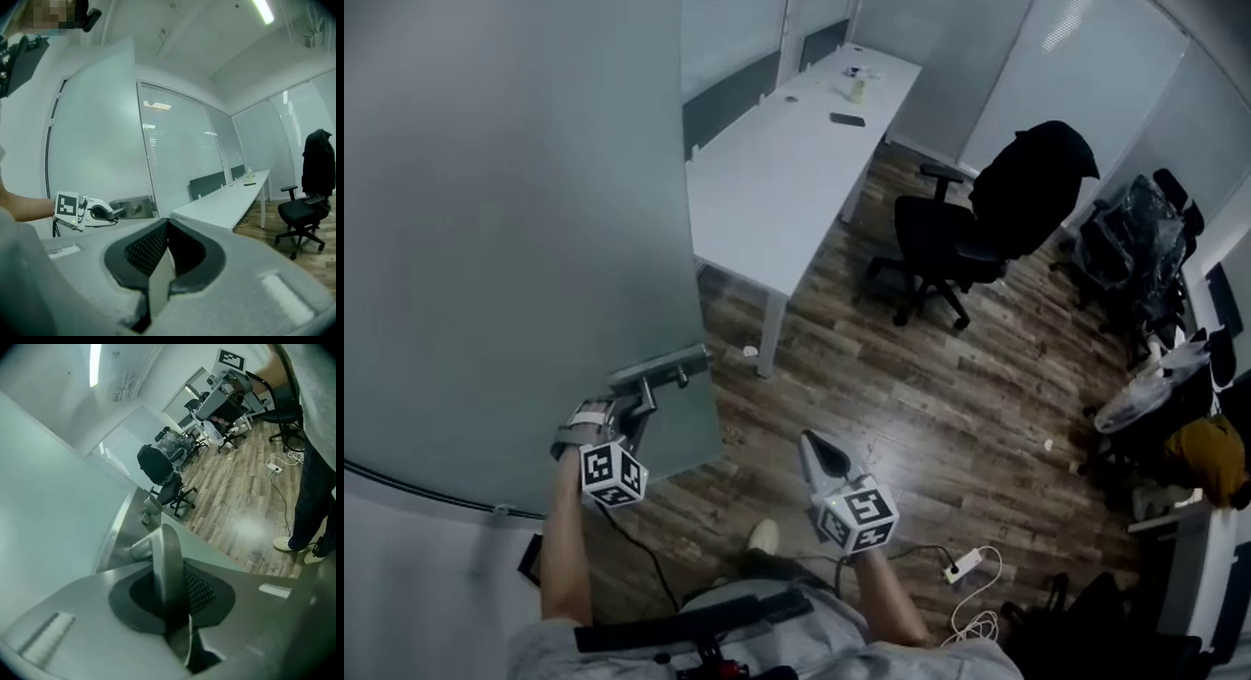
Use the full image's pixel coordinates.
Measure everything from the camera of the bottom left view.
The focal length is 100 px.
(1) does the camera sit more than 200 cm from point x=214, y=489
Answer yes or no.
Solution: No.
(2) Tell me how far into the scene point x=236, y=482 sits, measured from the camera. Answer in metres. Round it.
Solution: 1.10 m.
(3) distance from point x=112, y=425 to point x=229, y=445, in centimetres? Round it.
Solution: 303 cm.
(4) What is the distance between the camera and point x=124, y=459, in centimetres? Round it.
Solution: 233 cm.
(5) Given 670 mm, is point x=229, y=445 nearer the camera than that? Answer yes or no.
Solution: No.
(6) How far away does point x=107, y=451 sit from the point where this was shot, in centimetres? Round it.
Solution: 209 cm.
